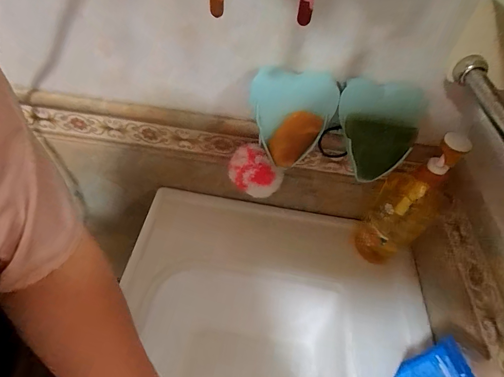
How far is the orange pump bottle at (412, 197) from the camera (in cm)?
44.2
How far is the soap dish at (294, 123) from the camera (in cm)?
38.8
